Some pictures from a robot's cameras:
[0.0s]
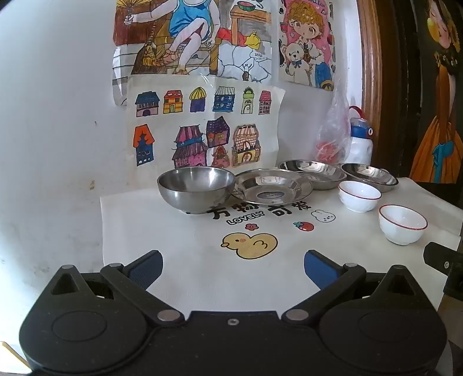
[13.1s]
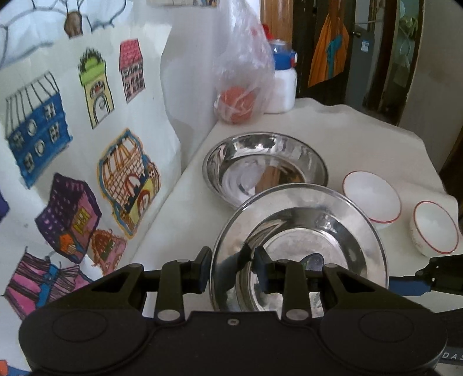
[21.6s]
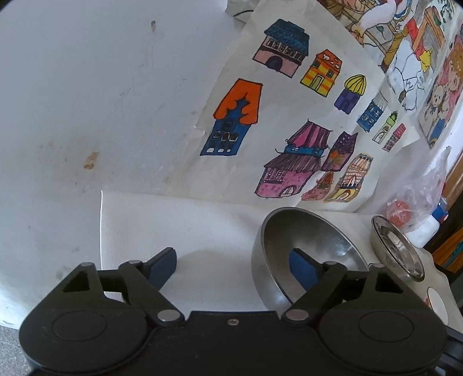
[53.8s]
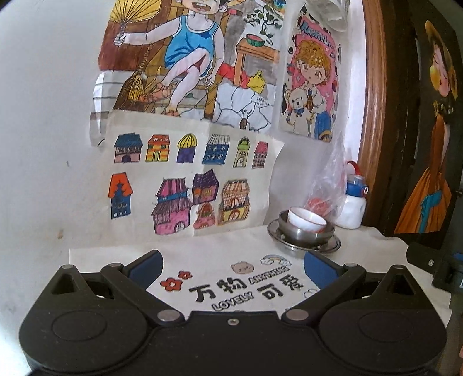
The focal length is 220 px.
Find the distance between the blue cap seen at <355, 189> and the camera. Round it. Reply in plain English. The blue cap seen at <355, 189> sits about 55 cm away.
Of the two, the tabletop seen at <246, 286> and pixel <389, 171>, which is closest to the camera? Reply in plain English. The tabletop seen at <246, 286> is the nearer one.
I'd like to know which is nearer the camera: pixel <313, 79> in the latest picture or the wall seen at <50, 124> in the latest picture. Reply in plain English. The wall seen at <50, 124> in the latest picture is nearer.
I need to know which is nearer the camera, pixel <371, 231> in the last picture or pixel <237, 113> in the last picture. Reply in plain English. Pixel <237, 113> in the last picture is the nearer one.
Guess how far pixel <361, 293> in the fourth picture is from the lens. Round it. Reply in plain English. Close to 8 cm.
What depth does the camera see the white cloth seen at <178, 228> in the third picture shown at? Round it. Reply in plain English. It's roughly 19 cm from the lens.
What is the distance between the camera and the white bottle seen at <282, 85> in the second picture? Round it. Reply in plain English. The white bottle seen at <282, 85> in the second picture sits about 40 cm away.
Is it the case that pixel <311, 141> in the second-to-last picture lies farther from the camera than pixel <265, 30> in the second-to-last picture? yes
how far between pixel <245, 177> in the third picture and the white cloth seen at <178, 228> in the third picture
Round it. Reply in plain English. Best guess: 9 cm.
